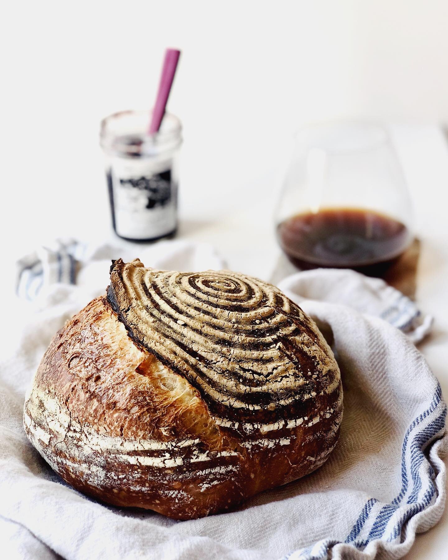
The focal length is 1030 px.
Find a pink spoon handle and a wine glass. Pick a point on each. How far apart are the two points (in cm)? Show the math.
Pink spoon handle: pixel (163, 88), depth ≈ 76.4 cm
Wine glass: pixel (344, 200), depth ≈ 74.3 cm
Difference in the image plane ≈ 15.7 cm
Depth difference = 76.4 - 74.3 = 2.1 cm
Straight-line distance = √(difference in the image plane² + depth difference²) = √(15.7² + 2.1²) = 15.8 cm
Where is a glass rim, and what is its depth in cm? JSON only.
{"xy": [338, 133], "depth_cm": 78.5}
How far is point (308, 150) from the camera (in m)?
0.737
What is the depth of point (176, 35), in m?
0.925
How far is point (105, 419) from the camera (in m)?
0.523
